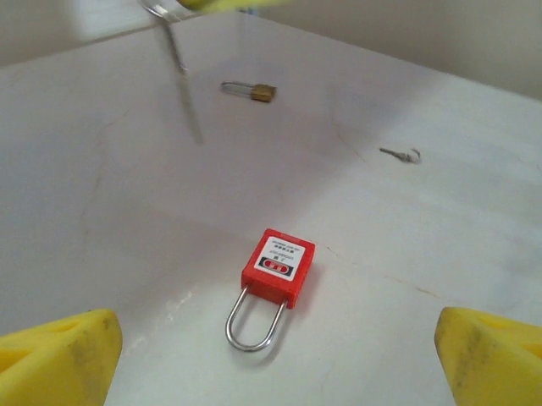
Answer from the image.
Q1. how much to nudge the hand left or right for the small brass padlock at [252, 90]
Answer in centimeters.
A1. 2.8 cm left

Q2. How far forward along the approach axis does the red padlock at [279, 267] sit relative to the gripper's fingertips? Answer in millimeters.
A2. 111 mm

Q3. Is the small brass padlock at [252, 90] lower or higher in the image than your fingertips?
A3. higher

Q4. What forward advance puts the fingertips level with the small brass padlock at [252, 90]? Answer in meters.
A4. 0.378 m

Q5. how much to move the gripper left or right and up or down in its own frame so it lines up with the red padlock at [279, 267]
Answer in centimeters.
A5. 0.3 cm right, 6.2 cm down

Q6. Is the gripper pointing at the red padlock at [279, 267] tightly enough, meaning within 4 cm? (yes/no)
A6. no

